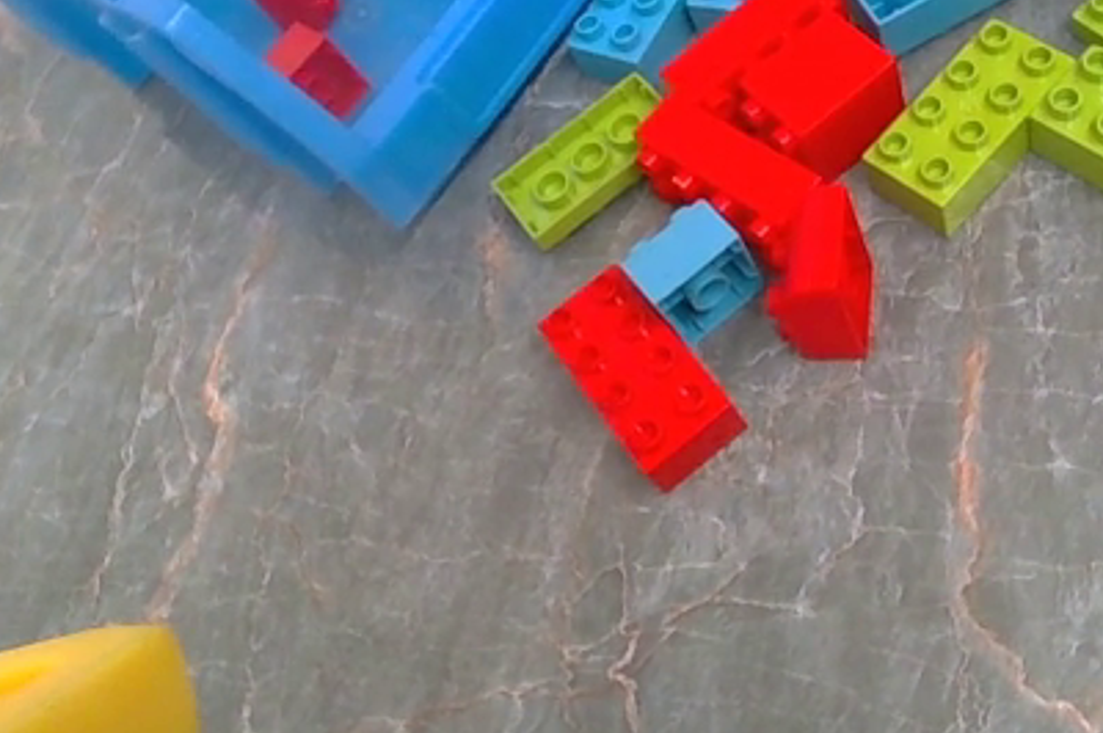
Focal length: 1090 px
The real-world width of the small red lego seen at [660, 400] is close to 3.1 cm.
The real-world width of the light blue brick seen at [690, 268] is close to 3.1 cm.
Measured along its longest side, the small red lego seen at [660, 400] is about 6.5 cm.
